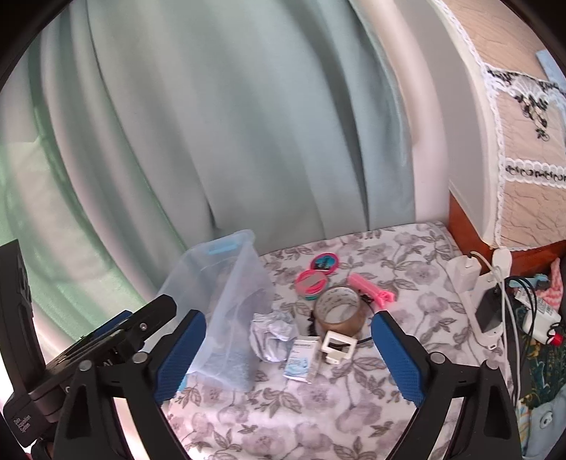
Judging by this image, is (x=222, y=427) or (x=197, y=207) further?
(x=197, y=207)

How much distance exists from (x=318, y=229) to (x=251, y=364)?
356mm

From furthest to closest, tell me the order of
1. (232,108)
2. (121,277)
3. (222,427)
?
(121,277) → (232,108) → (222,427)

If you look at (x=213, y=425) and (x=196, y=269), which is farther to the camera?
(x=196, y=269)

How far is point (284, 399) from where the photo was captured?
0.912ft

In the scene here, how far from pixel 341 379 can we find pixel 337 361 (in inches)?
1.23

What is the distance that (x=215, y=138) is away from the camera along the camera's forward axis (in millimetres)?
408

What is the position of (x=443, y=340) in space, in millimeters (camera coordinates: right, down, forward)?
(256, 169, 244)

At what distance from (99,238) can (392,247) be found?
683mm

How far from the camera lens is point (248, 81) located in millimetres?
343

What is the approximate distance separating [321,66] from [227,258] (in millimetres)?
455

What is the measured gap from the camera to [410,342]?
7.2 cm

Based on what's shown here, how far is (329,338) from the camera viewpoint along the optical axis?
0.316 metres

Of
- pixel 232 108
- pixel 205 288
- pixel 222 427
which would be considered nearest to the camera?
pixel 222 427

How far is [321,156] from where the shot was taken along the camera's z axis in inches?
16.09

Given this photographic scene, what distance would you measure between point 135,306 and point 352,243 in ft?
1.915

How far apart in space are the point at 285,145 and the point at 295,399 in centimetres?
46.3

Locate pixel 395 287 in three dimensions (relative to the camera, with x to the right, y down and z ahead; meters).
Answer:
(0.218, 0.108, 0.375)

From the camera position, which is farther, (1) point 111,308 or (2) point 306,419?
(1) point 111,308

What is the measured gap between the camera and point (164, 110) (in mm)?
401

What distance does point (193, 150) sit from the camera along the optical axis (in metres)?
0.422

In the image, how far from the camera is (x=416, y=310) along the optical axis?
31.4 cm

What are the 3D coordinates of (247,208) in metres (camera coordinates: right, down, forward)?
(-0.087, -0.051, 0.524)
